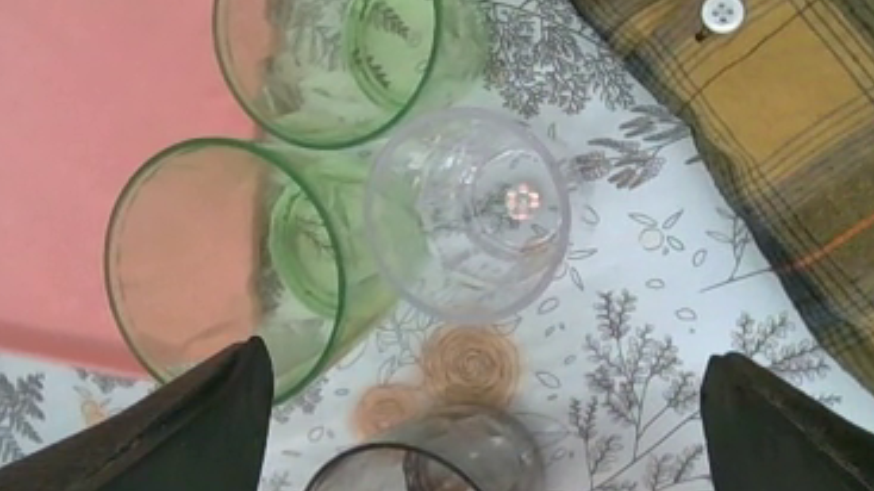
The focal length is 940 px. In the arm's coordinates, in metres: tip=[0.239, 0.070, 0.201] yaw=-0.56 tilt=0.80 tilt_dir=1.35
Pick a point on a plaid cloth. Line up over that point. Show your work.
Plaid cloth: at (848, 39)
Going straight down, the gripper lands at: (667, 238)
Error right in the image ≈ 0.056 m
Error up in the image ≈ 0.065 m
Image right, in the arm's axes = (cos(yaw), sin(yaw)) = (cos(-0.56), sin(-0.56)) = (0.847, -0.531)
Image up, in the arm's axes = (-sin(yaw), cos(yaw)) = (0.531, 0.847)
Move = error right × image right + error up × image up = 0.056 × (0.847, -0.531) + 0.065 × (0.531, 0.847) = (0.082, 0.025) m
New position = tip + move = (0.239, 0.070) + (0.082, 0.025) = (0.321, 0.095) m
Distance to move = √(0.082² + 0.025²) = 0.086 m
Lined up already (within 0.02 m)? 0.086 ≥ 0.02, so no
